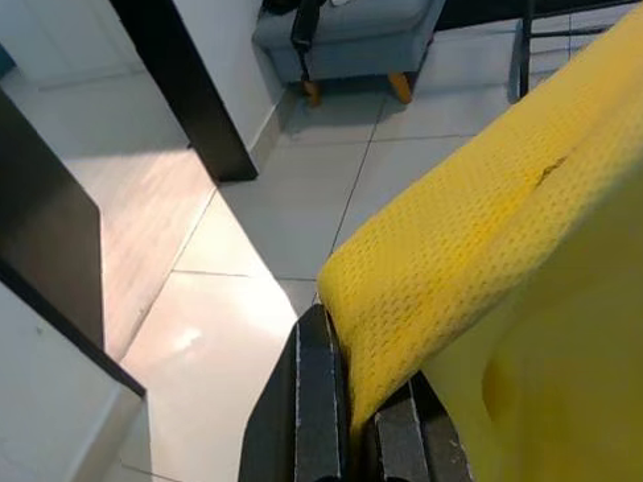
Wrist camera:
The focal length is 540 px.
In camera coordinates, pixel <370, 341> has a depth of 7.6 centimetres.
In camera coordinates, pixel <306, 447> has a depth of 6.7 centimetres.
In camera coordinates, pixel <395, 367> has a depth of 7.3 centimetres.
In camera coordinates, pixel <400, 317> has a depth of 7.4 centimetres.
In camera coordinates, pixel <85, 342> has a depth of 106.6 centimetres.
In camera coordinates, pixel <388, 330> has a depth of 7.5 centimetres.
